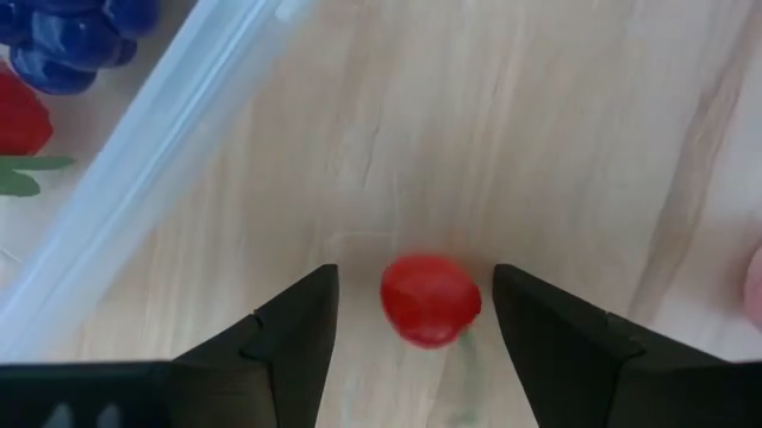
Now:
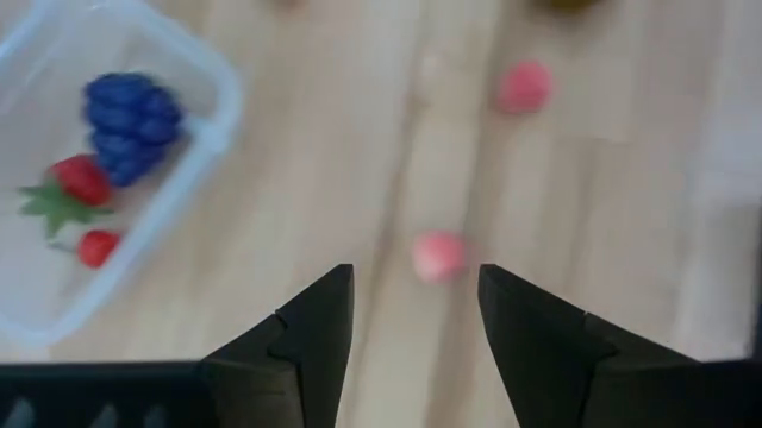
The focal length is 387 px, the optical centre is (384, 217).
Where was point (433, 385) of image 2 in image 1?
out of view
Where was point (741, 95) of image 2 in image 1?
out of view
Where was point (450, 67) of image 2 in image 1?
out of view
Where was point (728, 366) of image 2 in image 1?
on the gripper
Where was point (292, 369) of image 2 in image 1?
on the gripper
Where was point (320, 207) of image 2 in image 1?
[524, 153]
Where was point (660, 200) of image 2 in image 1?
out of view
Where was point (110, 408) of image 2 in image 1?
on the gripper
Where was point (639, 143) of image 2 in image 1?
out of view
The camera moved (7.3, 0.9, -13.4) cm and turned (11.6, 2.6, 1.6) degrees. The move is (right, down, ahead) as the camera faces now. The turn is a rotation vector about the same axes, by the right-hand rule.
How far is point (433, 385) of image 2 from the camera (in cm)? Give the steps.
Same point in image 1: out of view, so can't triangulate
Depth: about 23.2 cm
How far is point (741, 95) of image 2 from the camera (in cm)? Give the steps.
Same point in image 1: out of view, so can't triangulate
Depth: about 24.1 cm
